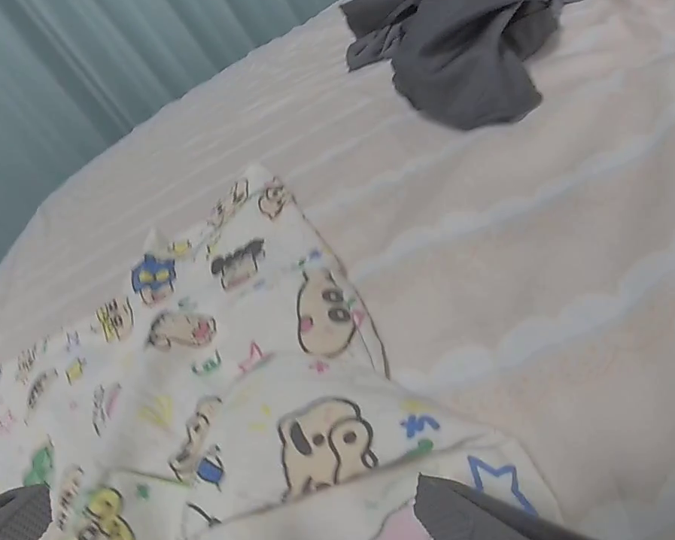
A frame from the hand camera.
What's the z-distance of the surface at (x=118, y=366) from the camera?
24.3 cm
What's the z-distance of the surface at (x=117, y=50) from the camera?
116.8 cm
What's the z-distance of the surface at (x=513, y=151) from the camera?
23.9 cm
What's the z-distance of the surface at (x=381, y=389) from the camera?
14.6 cm
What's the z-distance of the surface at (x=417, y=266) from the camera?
20.6 cm
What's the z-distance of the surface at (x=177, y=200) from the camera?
43.8 cm
